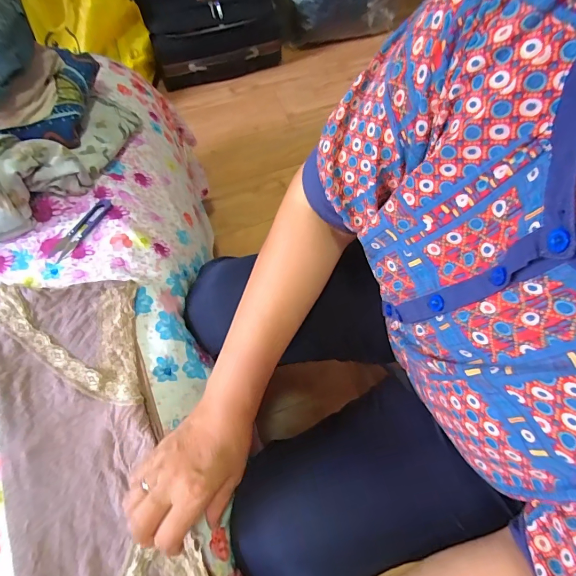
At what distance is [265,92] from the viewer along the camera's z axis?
4.173 ft

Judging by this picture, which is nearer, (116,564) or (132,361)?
(116,564)

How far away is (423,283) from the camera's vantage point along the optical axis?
0.296m

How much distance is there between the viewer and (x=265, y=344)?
369mm

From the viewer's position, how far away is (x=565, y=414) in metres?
0.214

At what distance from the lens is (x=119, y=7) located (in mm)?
1001

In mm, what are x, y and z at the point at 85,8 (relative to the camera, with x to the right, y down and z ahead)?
(-583, -807, 990)

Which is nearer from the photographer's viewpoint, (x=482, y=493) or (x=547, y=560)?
(x=547, y=560)

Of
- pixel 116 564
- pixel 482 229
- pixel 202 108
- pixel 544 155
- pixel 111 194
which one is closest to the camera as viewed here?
pixel 544 155

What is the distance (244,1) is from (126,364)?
1.245 m

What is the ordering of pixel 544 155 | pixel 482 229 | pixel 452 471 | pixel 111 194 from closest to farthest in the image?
pixel 544 155, pixel 482 229, pixel 452 471, pixel 111 194

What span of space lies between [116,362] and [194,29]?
1.120 m

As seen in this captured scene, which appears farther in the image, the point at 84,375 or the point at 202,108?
the point at 202,108

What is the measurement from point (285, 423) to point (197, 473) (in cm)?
55.5

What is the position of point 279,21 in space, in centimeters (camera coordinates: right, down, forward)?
(-3.0, -92.9, 122.0)

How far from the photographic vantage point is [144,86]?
66.9 centimetres

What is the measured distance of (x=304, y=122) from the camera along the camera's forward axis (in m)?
1.204

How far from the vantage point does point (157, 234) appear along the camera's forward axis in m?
0.507

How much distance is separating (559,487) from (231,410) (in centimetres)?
24.8

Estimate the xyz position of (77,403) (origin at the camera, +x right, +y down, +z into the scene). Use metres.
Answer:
(-0.224, 0.121, 0.387)

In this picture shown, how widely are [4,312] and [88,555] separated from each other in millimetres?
266

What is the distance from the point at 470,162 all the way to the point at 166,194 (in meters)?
0.457

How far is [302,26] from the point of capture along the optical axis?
1.257 m
